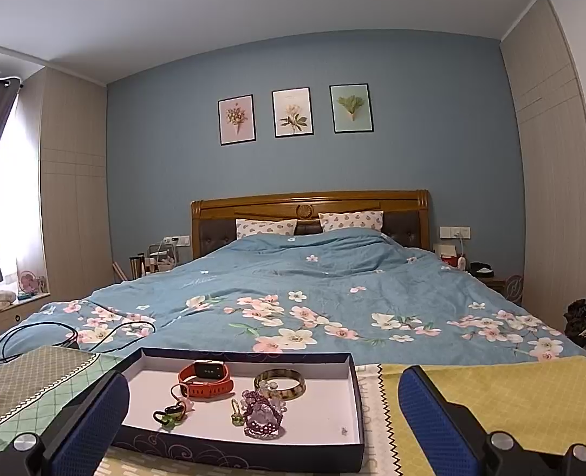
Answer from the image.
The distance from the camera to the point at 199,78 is 2.6 m.
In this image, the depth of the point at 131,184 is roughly 2.8 m.
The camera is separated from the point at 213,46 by 2.5 m.
